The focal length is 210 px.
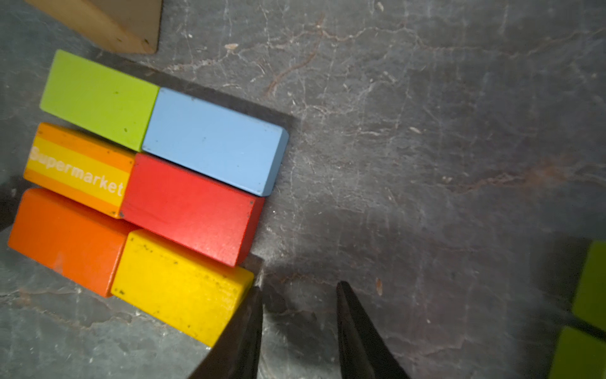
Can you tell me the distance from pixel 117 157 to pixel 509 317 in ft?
0.60

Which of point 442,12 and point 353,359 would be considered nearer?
point 353,359

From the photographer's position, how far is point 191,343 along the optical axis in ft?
0.35

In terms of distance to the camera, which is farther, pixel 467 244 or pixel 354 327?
pixel 467 244

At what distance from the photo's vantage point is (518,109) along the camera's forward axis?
0.09 metres

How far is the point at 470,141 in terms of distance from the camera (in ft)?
0.30

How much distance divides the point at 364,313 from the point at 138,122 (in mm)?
120

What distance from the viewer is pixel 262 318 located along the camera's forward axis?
97mm

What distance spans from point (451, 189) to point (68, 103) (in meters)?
0.18

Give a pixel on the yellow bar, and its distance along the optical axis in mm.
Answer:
[180, 285], 92 mm

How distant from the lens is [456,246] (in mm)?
92

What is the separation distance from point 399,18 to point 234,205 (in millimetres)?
108

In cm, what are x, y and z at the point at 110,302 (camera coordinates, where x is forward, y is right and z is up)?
(11.2, -9.9, -5.9)

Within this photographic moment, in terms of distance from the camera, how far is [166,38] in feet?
0.37

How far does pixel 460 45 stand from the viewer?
93mm

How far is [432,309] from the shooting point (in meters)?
0.09

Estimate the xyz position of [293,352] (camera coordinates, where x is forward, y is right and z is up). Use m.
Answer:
(0.099, -0.002, -0.074)

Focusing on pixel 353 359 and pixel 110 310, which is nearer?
pixel 353 359
